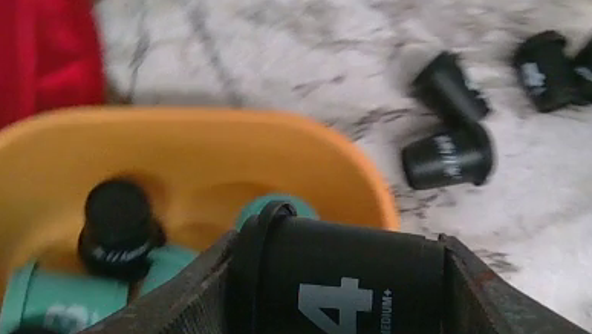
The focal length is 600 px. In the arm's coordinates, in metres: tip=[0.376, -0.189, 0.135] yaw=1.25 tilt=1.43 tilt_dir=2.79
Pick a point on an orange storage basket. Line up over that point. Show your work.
Orange storage basket: at (170, 149)
Where the gripper would land: (326, 245)
Gap right in the picture: about -0.051 m
Gap up in the picture: about 0.077 m
Picture right, in the arm's axes = (cos(yaw), sin(yaw)) = (cos(1.25), sin(1.25)) = (0.315, 0.949)
Picture up, in the arm's axes = (-sin(yaw), cos(yaw)) = (-0.949, 0.315)
Move = gap right * picture right + gap up * picture up = -0.051 * (0.315, 0.949) + 0.077 * (-0.949, 0.315) = (-0.089, -0.024) m
New position = tip + move = (0.376, -0.189) + (-0.089, -0.024) = (0.287, -0.213) m
Distance to move = sqrt((-0.089)^2 + (-0.024)^2) = 0.092 m
Lined up to begin with (within 0.02 m)? 0.092 >= 0.02, so no
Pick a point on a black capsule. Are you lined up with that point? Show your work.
Black capsule: at (344, 294)
Where the gripper would land: (326, 245)
Gap right in the picture: about 0.001 m
Gap up in the picture: about -0.019 m
Picture right, in the arm's axes = (cos(yaw), sin(yaw)) = (cos(1.25), sin(1.25)) = (0.315, 0.949)
Picture up, in the arm's axes = (-sin(yaw), cos(yaw)) = (-0.949, 0.315)
Move = gap right * picture right + gap up * picture up = 0.001 * (0.315, 0.949) + (-0.019) * (-0.949, 0.315) = (0.018, -0.005) m
New position = tip + move = (0.376, -0.189) + (0.018, -0.005) = (0.394, -0.194) m
Distance to move = sqrt(0.018^2 + (-0.005)^2) = 0.019 m
Lined up (within 0.02 m)? 0.019 < 0.02, so yes
